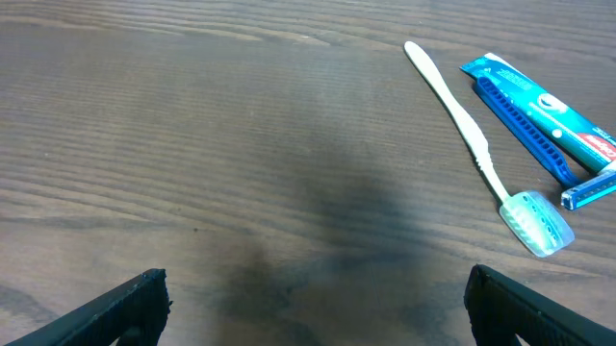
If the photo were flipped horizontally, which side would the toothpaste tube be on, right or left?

left

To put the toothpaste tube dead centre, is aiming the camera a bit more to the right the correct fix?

yes

